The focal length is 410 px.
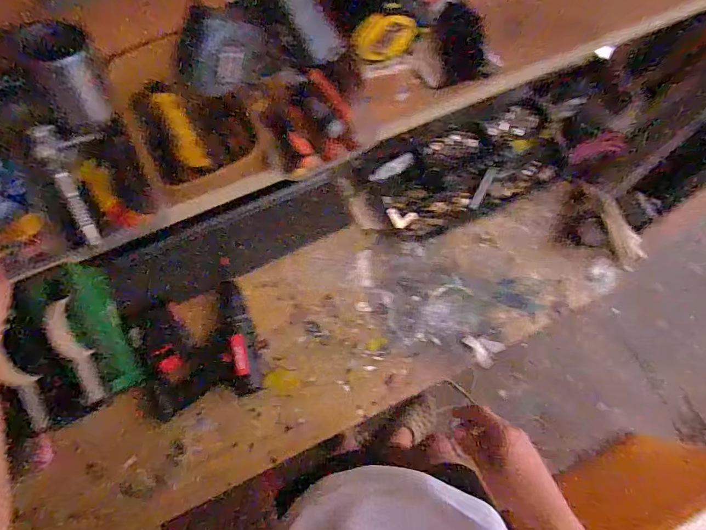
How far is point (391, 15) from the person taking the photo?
32.9 centimetres

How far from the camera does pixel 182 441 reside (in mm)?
647

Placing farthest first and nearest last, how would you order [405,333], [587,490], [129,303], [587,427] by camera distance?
[587,427] → [587,490] → [405,333] → [129,303]

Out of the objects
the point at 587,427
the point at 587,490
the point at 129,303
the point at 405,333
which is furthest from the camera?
the point at 587,427

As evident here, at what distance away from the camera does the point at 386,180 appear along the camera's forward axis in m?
0.731

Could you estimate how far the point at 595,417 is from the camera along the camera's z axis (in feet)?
4.662

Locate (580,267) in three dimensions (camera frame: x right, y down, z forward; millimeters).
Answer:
(402, 4, 731)

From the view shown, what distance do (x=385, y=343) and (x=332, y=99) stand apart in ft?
1.302

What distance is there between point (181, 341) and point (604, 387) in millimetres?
1392

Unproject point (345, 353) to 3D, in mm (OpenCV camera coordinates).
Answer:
(-13, 148, 695)

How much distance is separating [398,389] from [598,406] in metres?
1.092

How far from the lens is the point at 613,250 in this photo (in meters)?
0.709

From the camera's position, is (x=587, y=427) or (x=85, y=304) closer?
(x=85, y=304)

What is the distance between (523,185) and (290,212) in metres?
0.421

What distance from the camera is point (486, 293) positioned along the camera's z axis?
0.729 m

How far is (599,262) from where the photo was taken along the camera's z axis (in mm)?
731

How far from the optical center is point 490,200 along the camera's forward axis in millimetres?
750

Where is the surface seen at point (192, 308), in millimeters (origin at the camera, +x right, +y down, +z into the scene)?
(-259, 70, 666)

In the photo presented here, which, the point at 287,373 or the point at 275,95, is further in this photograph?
the point at 287,373

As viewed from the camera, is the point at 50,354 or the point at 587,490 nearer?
the point at 50,354

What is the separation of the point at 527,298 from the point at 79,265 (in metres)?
0.709

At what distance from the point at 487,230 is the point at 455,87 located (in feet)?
0.816

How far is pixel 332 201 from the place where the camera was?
0.724m
